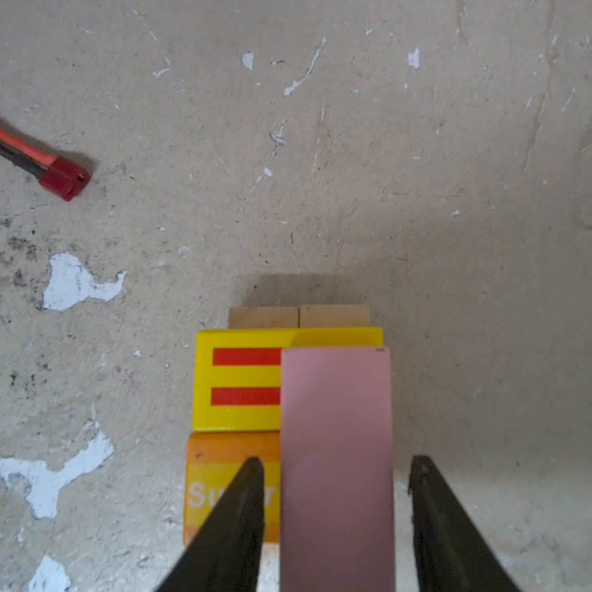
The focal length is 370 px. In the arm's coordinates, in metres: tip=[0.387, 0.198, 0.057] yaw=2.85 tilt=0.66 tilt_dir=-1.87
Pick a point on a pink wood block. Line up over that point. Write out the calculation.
Pink wood block: at (338, 531)
Where the gripper would land: (331, 479)
Gap right in the picture ≈ 0.002 m
Gap up in the picture ≈ -0.011 m
Picture right, in the arm's axes = (cos(yaw), sin(yaw)) = (cos(2.85), sin(2.85)) = (-0.958, 0.287)
Picture up, in the arm's axes = (-sin(yaw), cos(yaw)) = (-0.287, -0.958)
Move = gap right × picture right + gap up × picture up = 0.002 × (-0.958, 0.287) + (-0.011) × (-0.287, -0.958) = (0.001, 0.011) m
New position = tip + move = (0.387, 0.198) + (0.001, 0.011) = (0.388, 0.209) m
Distance to move = √(0.001² + 0.011²) = 0.011 m
Lined up before the move (within 0.02 m)? 0.011 < 0.02, so yes
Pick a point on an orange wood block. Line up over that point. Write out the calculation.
Orange wood block: at (217, 453)
Where the gripper would land: (331, 479)
Gap right in the picture ≈ -0.033 m
Gap up in the picture ≈ 0.003 m
Picture right, in the arm's axes = (cos(yaw), sin(yaw)) = (cos(2.85), sin(2.85)) = (-0.958, 0.287)
Picture up, in the arm's axes = (-sin(yaw), cos(yaw)) = (-0.287, -0.958)
Move = gap right × picture right + gap up × picture up = -0.033 × (-0.958, 0.287) + 0.003 × (-0.287, -0.958) = (0.031, -0.012) m
New position = tip + move = (0.387, 0.198) + (0.031, -0.012) = (0.418, 0.186) m
Distance to move = √(0.031² + (-0.012)²) = 0.033 m
Lined up before the move (within 0.02 m)? 0.033 ≥ 0.02, so no
